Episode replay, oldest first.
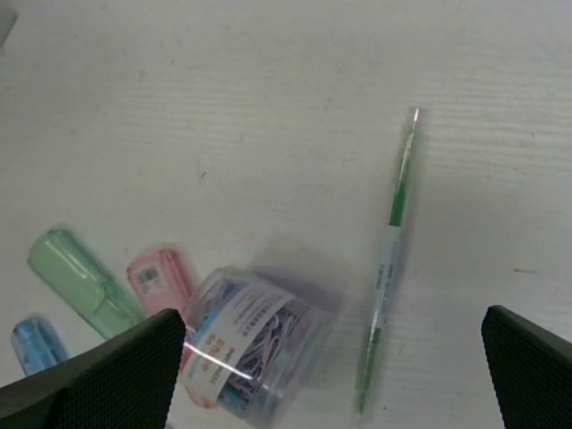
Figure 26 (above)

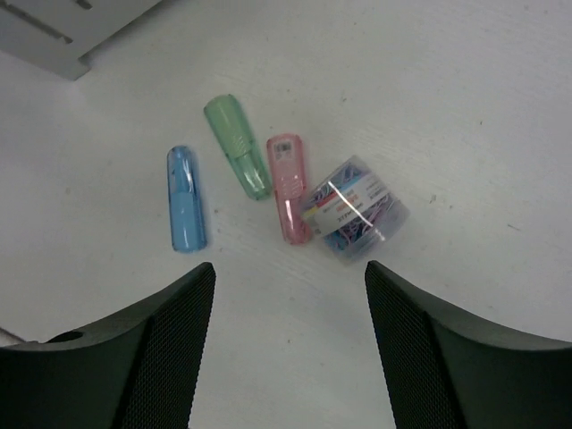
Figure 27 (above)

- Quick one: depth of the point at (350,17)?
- 26.2 cm
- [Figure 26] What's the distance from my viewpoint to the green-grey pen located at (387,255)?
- 24.0 cm
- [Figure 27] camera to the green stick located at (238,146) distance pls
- 26.8 cm
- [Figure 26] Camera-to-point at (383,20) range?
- 23.4 cm
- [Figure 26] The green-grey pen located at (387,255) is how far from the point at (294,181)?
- 5.6 cm
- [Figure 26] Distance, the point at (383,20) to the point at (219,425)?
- 21.6 cm
